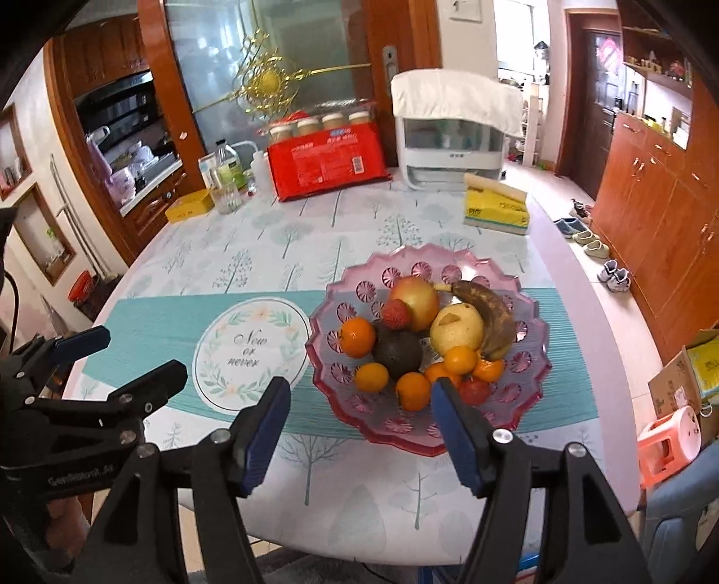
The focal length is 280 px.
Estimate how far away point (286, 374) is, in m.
0.345
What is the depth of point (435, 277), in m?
0.372
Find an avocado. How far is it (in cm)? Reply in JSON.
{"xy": [398, 349], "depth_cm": 29.0}
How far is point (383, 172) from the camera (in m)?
0.644
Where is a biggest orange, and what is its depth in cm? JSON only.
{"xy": [358, 335], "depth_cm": 28.8}
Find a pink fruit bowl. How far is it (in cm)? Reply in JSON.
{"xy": [360, 293], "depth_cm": 35.8}
